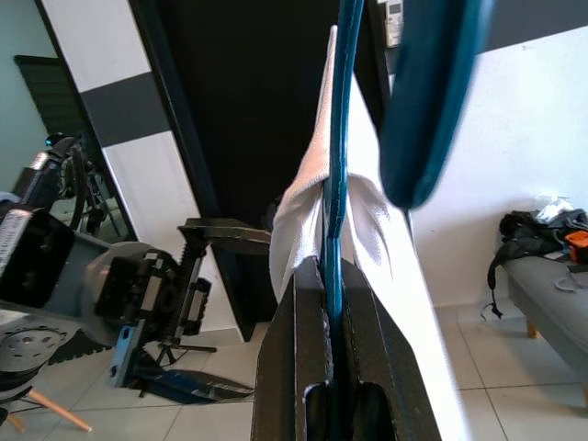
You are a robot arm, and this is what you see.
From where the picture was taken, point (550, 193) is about 1.15 m away.
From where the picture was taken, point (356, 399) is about 0.06 m away.
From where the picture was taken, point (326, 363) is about 0.06 m away.
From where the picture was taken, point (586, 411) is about 0.96 m away.
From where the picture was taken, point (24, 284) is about 0.20 m away.
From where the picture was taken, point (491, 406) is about 1.02 m away.
